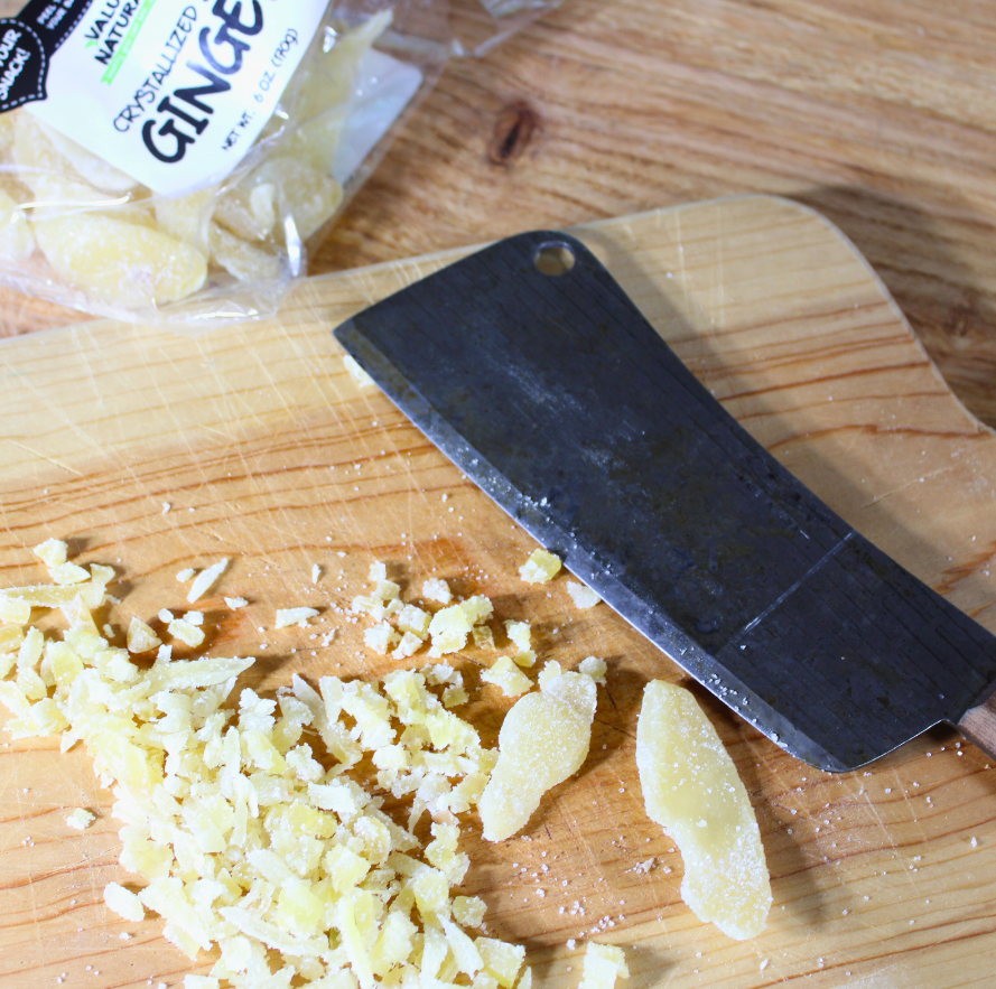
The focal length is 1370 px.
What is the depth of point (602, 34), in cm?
40.6
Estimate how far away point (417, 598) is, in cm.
33.5
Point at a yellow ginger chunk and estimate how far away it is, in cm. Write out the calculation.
Pixel: (701, 810)
Endpoints: (654, 682), (748, 935)
Apparent span = sqrt((748 - 654)^2 + (935 - 682)^2) = 270 px
True span: about 6.1 cm
Distance = focal length * true span / apparent span = 1370 * 6.1 / 270 = 31.0 cm
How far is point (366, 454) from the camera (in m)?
0.345
